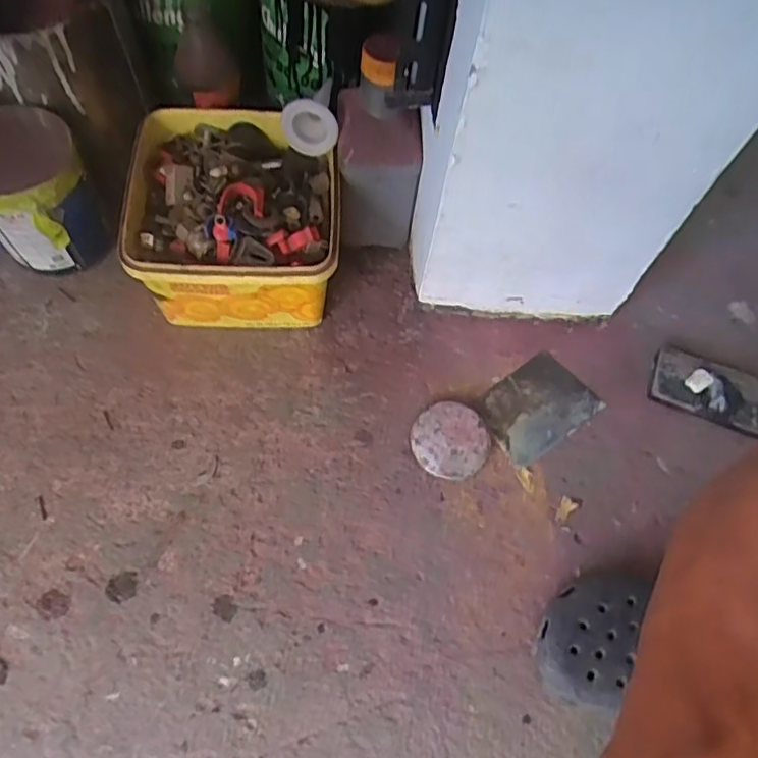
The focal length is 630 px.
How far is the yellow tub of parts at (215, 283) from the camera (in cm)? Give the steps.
Endpoints: (121, 218), (340, 218)
Physical span ~ 22.1 cm
Span in pixels = 340 - 121 = 219 px
Depth = focal length * physical span / span in pixels = 630 * 22.1 / 219 = 63.6 cm
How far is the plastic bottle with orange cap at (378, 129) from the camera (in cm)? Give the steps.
Endpoints: (377, 33), (382, 246)
Physical span ~ 21.2 cm
Span in pixels = sqrt((382 - 377)**2 + (246 - 33)**2) = 213 px
Depth = focal length * physical span / span in pixels = 630 * 21.2 / 213 = 62.7 cm
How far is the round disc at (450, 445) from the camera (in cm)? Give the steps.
Endpoints: (409, 440), (491, 440)
Physical span ~ 8.0 cm
Span in pixels = 491 - 409 = 82 px
Depth = focal length * physical span / span in pixels = 630 * 8.0 / 82 = 61.5 cm
